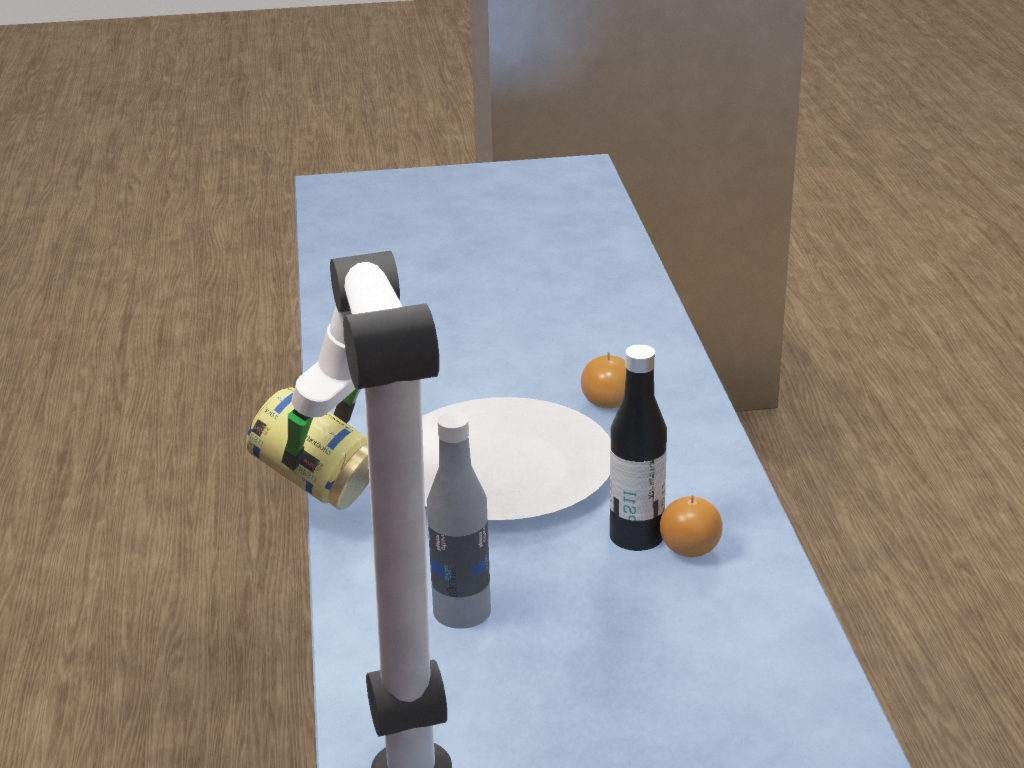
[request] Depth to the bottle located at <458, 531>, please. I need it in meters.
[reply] 1.58 meters.
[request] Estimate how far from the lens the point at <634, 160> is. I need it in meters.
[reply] I'd say 3.04 meters.
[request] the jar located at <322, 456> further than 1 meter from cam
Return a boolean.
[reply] True
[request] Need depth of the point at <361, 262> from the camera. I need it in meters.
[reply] Maybe 1.58 meters.
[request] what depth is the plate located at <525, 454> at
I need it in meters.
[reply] Somewhere near 1.92 meters.
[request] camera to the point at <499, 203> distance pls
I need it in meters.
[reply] Estimated at 2.57 meters.
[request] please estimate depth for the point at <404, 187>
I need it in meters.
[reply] 2.64 meters, roughly.
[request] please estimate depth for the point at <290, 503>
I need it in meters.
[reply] Roughly 3.09 meters from the viewpoint.
